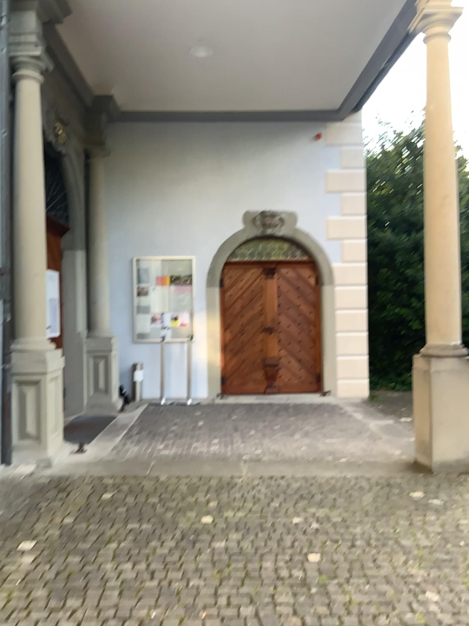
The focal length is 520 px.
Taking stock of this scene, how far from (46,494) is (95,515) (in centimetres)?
63

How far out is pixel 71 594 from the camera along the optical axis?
8.43 ft

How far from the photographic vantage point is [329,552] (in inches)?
121

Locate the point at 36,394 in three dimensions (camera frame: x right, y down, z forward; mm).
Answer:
(-1737, 772, 4609)

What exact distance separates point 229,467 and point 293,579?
2.06 m

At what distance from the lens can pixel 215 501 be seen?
12.9ft

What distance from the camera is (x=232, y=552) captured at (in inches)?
121

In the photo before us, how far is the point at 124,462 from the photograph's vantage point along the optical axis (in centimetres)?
481

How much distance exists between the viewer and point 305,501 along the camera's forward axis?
3.96m

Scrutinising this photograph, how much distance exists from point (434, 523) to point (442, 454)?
0.80 m

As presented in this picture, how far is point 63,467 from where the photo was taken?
4.55m

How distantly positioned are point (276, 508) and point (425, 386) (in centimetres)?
152

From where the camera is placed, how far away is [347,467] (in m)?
4.78

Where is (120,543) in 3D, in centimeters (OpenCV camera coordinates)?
(-69, 143, 317)

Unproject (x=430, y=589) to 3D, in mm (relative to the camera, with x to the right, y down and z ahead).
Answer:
(1007, 1450, 2678)

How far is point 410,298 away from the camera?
15.6 feet
